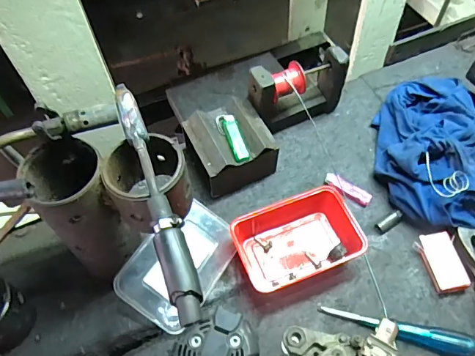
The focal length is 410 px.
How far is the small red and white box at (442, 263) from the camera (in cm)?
59.2
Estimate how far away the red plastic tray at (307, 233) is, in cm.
60.8
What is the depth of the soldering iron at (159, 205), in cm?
41.0
